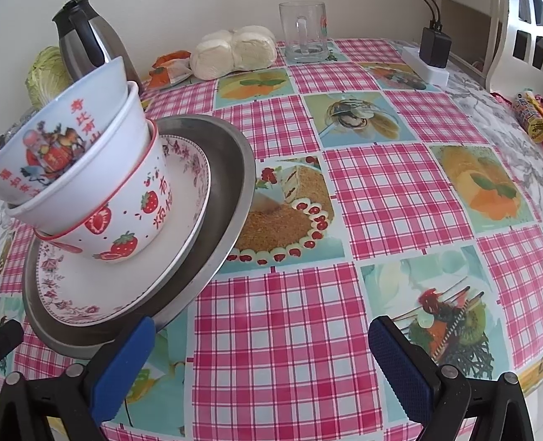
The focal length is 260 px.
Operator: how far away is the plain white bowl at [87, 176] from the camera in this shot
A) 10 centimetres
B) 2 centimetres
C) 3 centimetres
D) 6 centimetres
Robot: A) 10 centimetres
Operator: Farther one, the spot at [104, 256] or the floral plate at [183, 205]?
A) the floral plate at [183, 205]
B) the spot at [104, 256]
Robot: A) the floral plate at [183, 205]
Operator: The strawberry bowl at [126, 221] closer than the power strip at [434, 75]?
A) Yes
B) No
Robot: A) Yes
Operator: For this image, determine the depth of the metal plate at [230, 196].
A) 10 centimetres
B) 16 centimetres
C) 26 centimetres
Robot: B) 16 centimetres
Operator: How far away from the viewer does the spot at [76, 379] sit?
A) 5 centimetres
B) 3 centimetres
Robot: A) 5 centimetres
